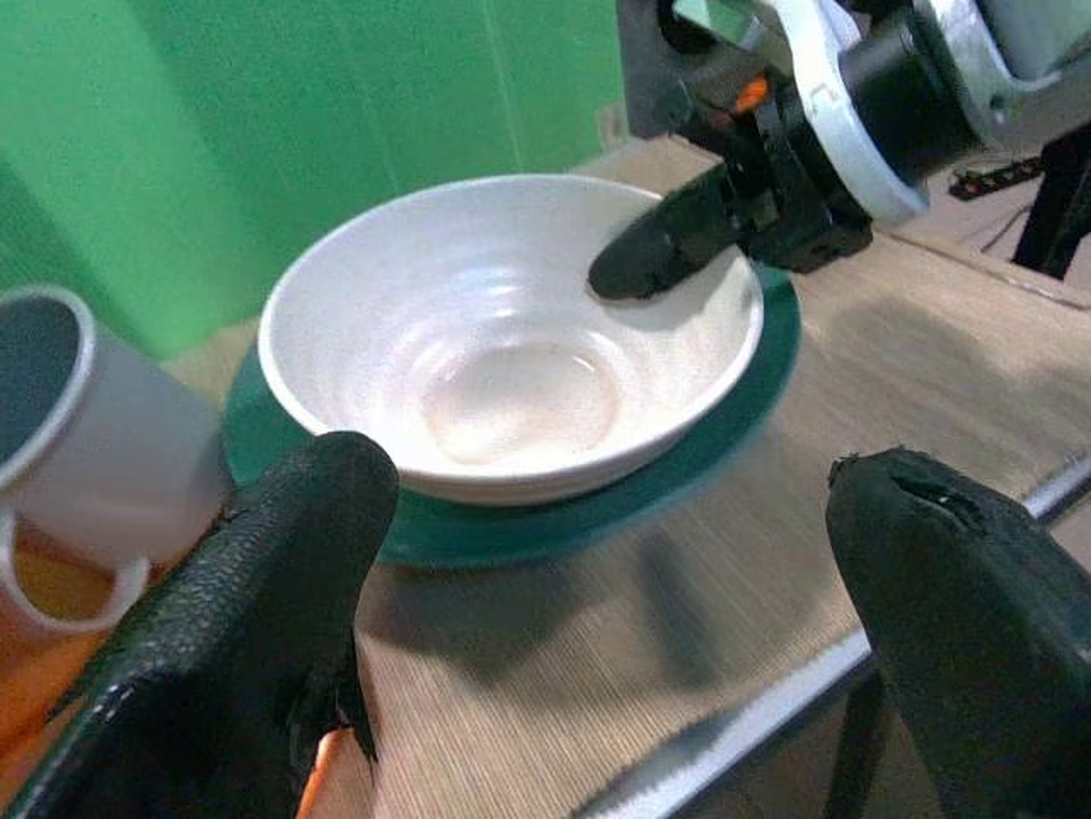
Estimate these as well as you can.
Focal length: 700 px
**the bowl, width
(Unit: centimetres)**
15.3

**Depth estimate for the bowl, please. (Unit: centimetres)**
28.9

